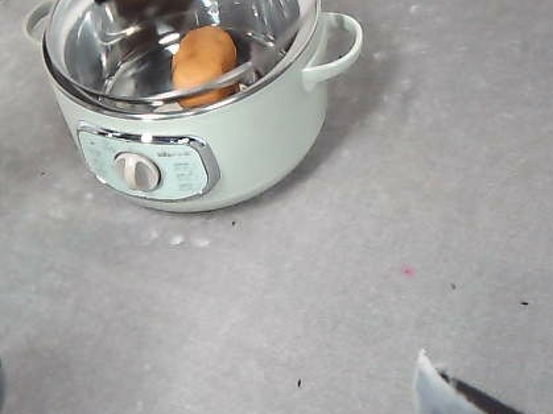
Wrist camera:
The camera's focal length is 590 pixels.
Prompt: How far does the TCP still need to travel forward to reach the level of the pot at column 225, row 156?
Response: 36.1 cm from the fingertips.

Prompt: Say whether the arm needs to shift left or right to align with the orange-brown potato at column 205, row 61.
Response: From what I can see, left.

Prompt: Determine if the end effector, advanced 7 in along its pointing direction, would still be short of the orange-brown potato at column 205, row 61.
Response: Yes

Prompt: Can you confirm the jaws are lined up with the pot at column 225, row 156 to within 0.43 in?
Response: No

